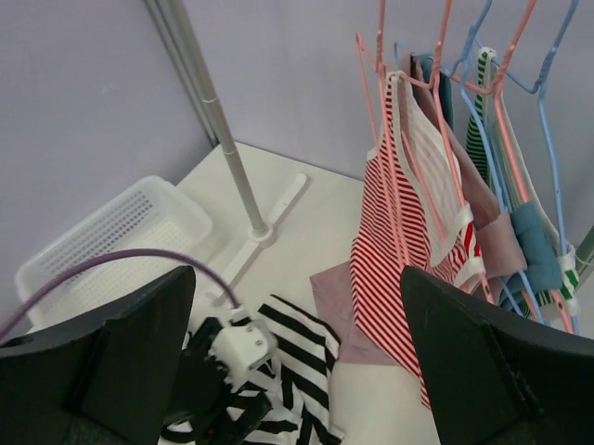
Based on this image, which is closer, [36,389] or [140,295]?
[36,389]

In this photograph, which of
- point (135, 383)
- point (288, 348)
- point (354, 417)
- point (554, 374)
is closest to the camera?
point (554, 374)

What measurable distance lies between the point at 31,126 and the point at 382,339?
735 mm

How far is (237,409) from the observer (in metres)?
0.410

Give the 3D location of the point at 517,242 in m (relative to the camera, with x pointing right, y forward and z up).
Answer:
(0.172, 0.285, -0.013)

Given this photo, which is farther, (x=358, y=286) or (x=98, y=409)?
(x=358, y=286)

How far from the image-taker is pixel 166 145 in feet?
3.061

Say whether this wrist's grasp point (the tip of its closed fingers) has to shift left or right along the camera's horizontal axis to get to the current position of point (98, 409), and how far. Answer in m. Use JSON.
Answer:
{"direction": "left", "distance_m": 0.042}

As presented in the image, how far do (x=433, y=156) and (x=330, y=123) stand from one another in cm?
41.0

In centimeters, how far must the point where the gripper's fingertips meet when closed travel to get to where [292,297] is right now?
55.6

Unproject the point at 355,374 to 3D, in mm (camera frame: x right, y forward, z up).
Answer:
(89, 586, -239)

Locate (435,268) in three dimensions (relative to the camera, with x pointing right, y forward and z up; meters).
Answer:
(0.146, 0.393, -0.045)

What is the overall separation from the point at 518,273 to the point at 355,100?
0.486 meters

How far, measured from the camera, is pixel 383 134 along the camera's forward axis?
49.8 centimetres

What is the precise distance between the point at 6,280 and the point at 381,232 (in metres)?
0.745

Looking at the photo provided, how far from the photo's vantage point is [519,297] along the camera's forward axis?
0.970 ft

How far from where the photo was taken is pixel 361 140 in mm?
750

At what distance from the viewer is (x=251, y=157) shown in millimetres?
966

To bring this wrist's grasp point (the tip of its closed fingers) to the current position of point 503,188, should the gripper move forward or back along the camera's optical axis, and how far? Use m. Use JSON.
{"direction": "forward", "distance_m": 0.144}

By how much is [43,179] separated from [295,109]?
53.2 centimetres

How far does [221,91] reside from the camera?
0.887m

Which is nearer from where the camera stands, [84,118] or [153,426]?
[153,426]

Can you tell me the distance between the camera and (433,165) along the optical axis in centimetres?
38.7

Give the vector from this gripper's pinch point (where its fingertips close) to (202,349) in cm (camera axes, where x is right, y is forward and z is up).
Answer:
(-9.0, 19.2, -9.7)

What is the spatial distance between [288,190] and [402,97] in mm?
455

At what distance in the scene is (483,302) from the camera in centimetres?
10.1

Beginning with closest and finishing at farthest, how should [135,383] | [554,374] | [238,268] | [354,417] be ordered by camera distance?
[554,374]
[135,383]
[354,417]
[238,268]
